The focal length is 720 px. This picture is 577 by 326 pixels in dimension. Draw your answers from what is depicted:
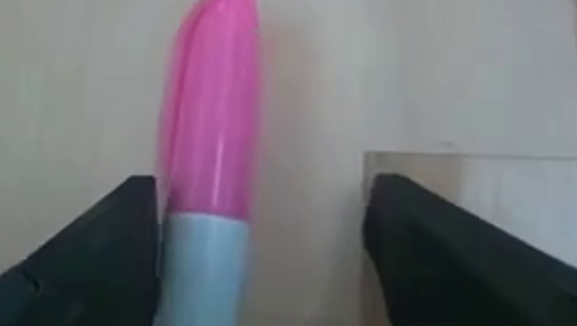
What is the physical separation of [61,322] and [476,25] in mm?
67

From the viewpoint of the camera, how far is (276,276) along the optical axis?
0.09 meters

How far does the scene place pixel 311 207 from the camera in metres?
0.09

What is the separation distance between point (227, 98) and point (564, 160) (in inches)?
1.73

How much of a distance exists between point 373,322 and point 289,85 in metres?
0.03

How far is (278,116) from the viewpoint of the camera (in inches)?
3.63

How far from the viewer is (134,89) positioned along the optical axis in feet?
0.31

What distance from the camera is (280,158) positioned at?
91mm

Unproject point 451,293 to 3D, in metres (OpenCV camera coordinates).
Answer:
(0.017, 0.014, 0.082)

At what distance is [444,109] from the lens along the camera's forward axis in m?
0.10

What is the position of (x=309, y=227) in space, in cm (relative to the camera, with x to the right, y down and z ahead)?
(0.2, 0.8, 9.0)

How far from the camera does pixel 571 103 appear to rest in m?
0.10

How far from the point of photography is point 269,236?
3.50 inches

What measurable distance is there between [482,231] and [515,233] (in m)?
0.01

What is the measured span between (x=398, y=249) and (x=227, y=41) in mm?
32

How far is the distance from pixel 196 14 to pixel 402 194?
34mm

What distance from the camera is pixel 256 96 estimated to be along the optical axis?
89mm

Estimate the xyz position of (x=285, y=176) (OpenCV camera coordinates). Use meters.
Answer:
(-0.001, 0.001, 0.091)
